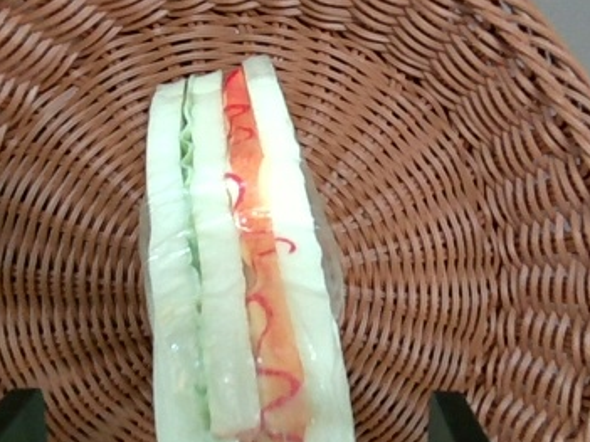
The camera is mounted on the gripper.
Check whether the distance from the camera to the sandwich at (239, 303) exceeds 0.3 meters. No.
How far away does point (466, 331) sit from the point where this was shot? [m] 0.276 meters.
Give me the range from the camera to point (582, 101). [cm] 22.7 centimeters.
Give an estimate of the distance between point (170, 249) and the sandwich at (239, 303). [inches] 1.1 inches.
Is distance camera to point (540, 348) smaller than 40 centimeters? Yes.
